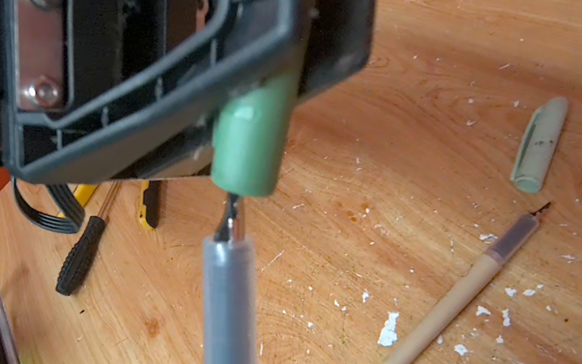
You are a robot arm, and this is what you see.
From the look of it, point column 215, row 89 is 7.9 cm from the camera.
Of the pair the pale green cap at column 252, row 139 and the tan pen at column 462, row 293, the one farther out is the tan pen.
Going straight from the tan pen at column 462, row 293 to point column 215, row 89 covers 21.5 cm.
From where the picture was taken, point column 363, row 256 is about 29.7 cm away.
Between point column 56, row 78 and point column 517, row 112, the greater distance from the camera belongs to point column 517, row 112.
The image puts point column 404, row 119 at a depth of 34.6 cm.
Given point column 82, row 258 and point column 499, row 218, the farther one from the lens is point column 82, row 258.
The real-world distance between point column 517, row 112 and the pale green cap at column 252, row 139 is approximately 27.7 cm.
